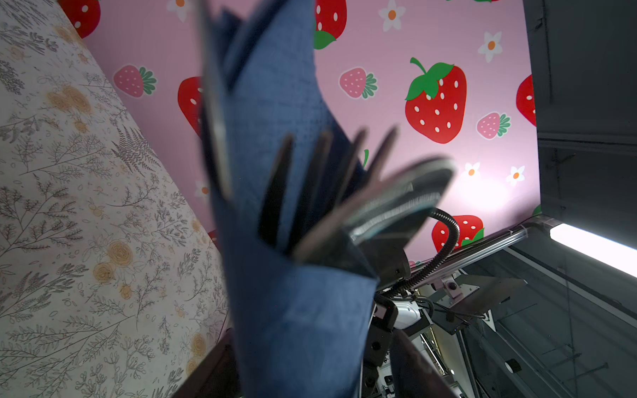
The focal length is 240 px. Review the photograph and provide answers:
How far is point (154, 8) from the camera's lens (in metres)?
0.533

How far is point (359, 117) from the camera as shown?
62.8 centimetres

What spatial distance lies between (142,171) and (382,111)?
0.570 meters

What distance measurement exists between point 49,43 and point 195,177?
324 mm

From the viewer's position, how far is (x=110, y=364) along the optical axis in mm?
278

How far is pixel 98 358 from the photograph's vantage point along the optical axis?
0.271 metres

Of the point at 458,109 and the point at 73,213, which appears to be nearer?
the point at 73,213

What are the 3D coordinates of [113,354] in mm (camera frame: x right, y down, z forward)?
(-256, 182, 287)

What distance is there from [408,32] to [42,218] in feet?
2.428

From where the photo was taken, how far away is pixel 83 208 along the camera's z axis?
332 millimetres

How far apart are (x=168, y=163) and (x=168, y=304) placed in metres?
0.359

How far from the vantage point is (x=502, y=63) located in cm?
61.9

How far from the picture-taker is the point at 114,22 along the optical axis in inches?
20.99

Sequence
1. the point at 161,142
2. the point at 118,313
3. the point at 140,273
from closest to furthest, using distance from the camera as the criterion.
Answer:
the point at 118,313, the point at 140,273, the point at 161,142

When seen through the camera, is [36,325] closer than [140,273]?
Yes

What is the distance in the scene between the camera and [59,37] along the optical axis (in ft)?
1.410

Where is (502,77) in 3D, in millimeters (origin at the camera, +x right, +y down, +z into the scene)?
(476, -293, 629)
